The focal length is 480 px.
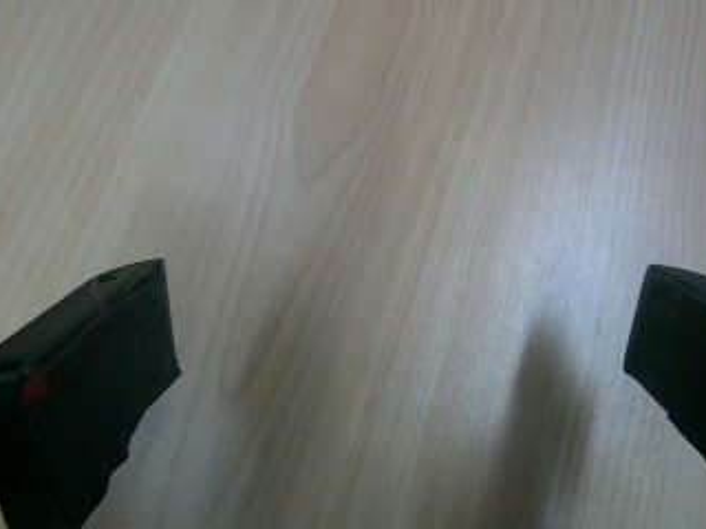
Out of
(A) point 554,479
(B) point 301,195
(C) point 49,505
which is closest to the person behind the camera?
(C) point 49,505

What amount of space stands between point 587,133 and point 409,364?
0.264 ft

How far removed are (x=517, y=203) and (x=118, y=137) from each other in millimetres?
114

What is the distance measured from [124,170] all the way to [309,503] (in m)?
0.101

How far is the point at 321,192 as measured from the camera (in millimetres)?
130

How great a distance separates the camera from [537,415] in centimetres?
11.1

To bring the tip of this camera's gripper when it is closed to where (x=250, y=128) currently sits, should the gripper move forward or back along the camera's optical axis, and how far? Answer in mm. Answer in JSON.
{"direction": "forward", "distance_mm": 24}

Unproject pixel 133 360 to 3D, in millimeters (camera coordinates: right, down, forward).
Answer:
(-35, 16, 77)

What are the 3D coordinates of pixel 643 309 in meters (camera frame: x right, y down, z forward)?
(0.052, 0.008, 0.085)

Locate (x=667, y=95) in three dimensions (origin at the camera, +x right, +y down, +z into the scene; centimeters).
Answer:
(8.8, -4.7, 13.3)

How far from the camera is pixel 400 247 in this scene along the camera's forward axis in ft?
0.408

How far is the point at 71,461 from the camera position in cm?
6.3

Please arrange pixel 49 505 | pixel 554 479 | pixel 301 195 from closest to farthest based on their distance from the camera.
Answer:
1. pixel 49 505
2. pixel 554 479
3. pixel 301 195

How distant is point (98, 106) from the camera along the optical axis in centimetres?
14.2

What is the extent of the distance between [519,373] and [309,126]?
0.284 feet

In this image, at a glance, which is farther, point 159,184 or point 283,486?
point 159,184

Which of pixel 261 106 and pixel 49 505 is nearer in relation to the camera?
pixel 49 505

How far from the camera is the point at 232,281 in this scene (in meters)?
0.124

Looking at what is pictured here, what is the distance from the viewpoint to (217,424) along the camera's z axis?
0.114 meters

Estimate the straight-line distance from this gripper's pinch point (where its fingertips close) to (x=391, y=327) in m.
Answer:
0.010

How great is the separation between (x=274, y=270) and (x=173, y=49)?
3.12 inches

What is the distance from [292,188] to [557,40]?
9.0 cm

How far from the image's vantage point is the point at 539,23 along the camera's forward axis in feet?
0.467

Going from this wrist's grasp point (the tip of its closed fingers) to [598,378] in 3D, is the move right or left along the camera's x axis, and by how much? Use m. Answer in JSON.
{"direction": "right", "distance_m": 0.048}

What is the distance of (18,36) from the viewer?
0.498 feet

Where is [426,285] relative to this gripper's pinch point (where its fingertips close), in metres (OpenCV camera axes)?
(0.009, -0.002, 0.008)

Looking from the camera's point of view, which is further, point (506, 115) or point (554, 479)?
point (506, 115)
